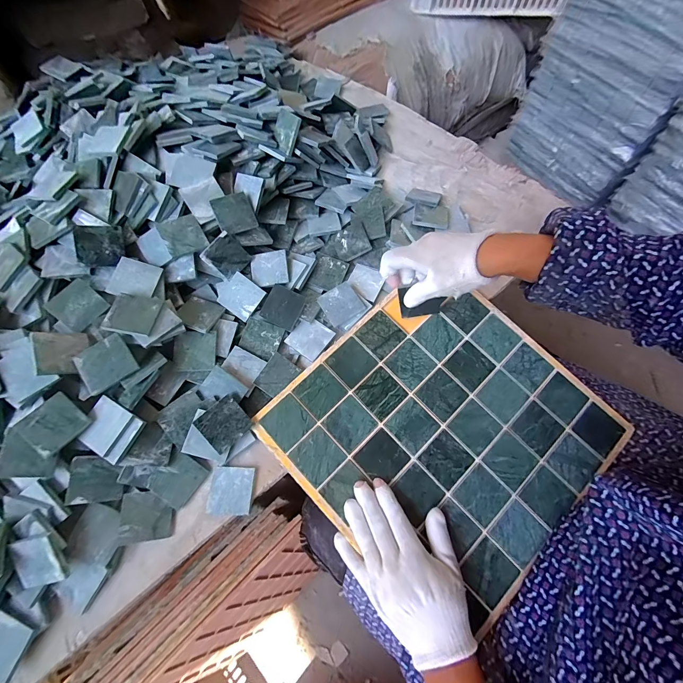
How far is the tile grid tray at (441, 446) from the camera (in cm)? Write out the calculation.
Opposite edges: (289, 382), (522, 582)
Physical size: about 36.3 cm
Size in the image = sqrt((522 - 289)^2 + (582 - 382)^2) = 307 px
Focal length: about 320 px
Distance = focal length * physical size / size in the image = 320 * 36.3 / 307 = 37.8 cm
